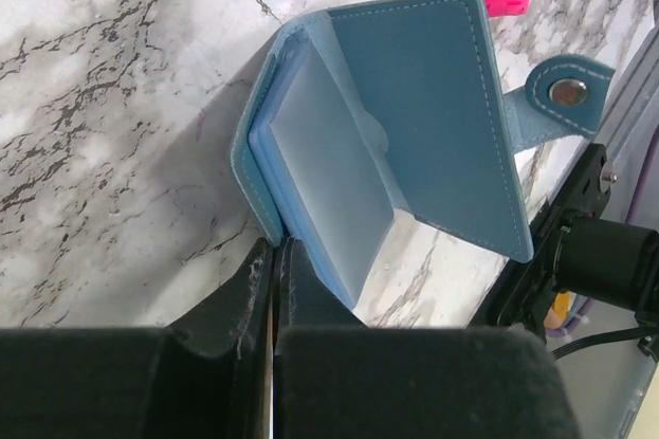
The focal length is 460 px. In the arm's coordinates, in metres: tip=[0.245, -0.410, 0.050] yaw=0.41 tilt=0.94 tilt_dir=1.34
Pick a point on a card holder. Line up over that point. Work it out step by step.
Card holder: at (381, 129)
Spot straight below the gripper: (227, 228)
Offset right in the image ≈ 0.051 m
Offset up in the image ≈ 0.037 m
Image right, in the arm's axes = (cos(yaw), sin(yaw)) = (cos(0.41), sin(0.41)) = (0.917, 0.399)
Image up, in the arm's axes = (-sin(yaw), cos(yaw)) = (-0.399, 0.917)
Move = offset right * image right + offset up * image up = 0.051 * (0.917, 0.399) + 0.037 * (-0.399, 0.917) = (0.032, 0.054) m
New position = tip + move = (0.245, -0.410) + (0.032, 0.054) = (0.277, -0.356) m
Length of the move = sqrt(0.032^2 + 0.054^2) = 0.063 m
Already lined up (within 0.02 m)? 0.063 >= 0.02, so no
